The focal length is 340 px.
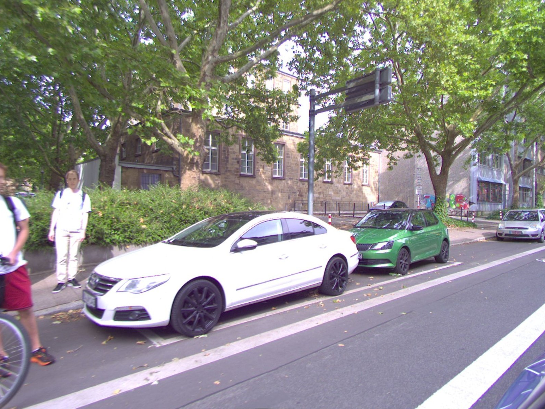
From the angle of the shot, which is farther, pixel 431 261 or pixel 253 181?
pixel 253 181

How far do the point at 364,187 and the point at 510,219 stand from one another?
966 inches

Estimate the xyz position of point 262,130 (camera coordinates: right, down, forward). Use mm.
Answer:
(-658, -4440, 21110)

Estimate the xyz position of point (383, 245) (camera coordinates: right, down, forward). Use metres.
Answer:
(2.37, 0.86, 7.37)

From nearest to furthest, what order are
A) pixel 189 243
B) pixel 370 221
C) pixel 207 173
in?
pixel 189 243 < pixel 370 221 < pixel 207 173

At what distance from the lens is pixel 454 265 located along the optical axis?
28.2 ft

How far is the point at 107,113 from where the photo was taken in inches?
313

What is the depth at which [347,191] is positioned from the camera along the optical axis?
3806cm

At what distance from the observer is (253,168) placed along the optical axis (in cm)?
2934

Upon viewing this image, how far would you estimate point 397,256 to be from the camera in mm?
7341

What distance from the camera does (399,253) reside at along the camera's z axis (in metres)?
7.41

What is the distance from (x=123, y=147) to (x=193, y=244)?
107 feet

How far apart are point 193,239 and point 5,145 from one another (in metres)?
34.7

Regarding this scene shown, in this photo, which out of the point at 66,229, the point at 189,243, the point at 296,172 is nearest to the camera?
the point at 189,243

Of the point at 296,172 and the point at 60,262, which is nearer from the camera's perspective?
the point at 60,262

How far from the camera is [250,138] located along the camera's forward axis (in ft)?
96.1

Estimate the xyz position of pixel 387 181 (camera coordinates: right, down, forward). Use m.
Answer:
(14.40, -2.82, 42.80)

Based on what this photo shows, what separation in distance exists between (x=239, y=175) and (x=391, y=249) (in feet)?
71.6

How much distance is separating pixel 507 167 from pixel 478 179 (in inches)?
462

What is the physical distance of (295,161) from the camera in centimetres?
3261

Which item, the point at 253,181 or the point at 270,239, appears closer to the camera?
the point at 270,239

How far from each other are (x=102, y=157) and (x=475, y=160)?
1366 inches

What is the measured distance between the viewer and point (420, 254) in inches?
321
